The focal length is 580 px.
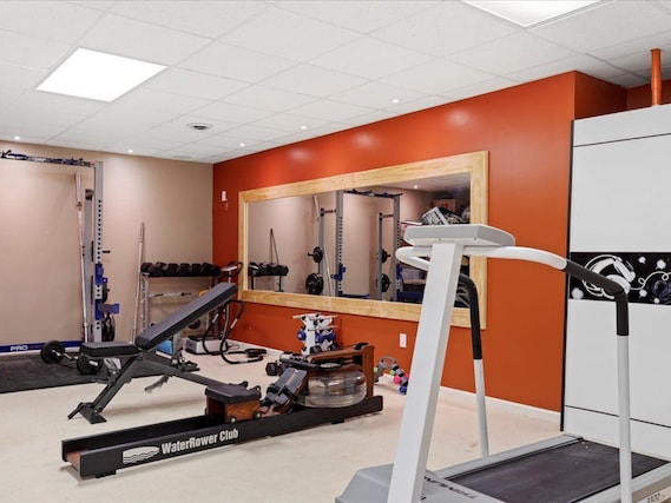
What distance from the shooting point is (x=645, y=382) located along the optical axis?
12.1 feet

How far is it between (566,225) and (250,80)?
2.70 meters

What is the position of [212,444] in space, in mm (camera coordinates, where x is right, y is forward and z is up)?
(-774, 3685, -1222)

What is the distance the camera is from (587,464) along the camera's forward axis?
2.86m

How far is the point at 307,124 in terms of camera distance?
6.17 m

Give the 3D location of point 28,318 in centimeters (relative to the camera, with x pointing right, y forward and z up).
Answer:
(-388, 744, -85)

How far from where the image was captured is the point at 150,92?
4991 mm

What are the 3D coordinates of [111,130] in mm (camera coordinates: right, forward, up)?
(-2505, 6550, 1359)

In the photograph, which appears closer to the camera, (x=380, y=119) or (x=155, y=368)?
(x=155, y=368)

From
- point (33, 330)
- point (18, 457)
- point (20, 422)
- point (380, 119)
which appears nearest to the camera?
point (18, 457)

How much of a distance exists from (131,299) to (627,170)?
662 cm

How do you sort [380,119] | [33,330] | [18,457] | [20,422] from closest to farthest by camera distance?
[18,457]
[20,422]
[380,119]
[33,330]

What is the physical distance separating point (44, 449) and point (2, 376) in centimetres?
262

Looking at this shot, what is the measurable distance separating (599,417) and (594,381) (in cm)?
24

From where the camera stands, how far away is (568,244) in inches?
166

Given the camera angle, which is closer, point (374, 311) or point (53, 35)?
point (53, 35)

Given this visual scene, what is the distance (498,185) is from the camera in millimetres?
4822

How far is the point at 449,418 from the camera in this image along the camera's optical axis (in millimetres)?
4483

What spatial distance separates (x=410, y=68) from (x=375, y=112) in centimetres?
135

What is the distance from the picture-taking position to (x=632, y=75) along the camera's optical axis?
175 inches

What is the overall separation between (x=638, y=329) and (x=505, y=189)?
1.56 m

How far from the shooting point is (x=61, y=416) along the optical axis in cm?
452

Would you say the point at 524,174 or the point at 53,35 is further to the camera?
the point at 524,174
